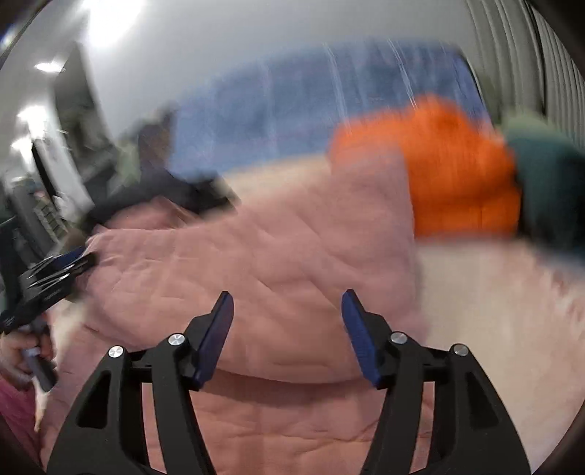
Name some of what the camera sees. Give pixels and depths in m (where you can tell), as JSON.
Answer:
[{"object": "dark teal garment", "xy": [548, 182]}, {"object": "orange puffer jacket", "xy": [449, 171], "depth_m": 0.184}, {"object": "cream bedspread", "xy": [493, 292]}]

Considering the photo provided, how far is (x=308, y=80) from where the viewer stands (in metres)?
0.808

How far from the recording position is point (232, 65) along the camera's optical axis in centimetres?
89.8

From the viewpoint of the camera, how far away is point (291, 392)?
4.95 inches

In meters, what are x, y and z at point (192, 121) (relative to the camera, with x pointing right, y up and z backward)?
(-0.523, 0.619, -0.999)

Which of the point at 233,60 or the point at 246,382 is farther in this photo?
the point at 233,60

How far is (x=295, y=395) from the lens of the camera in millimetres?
124

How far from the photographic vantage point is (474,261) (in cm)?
17.5

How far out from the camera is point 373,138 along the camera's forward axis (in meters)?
0.302

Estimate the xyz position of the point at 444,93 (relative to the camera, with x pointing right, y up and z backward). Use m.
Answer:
(0.644, 0.608, -0.631)

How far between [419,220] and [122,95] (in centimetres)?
198.6

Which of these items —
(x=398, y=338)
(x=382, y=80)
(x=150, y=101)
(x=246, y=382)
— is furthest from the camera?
(x=150, y=101)

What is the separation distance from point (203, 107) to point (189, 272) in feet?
3.671

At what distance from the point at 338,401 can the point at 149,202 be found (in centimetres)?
38.7

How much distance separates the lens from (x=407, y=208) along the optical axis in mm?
172

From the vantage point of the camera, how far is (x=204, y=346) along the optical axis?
73mm

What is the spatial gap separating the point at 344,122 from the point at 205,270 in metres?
0.825

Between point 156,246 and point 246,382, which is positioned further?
point 156,246
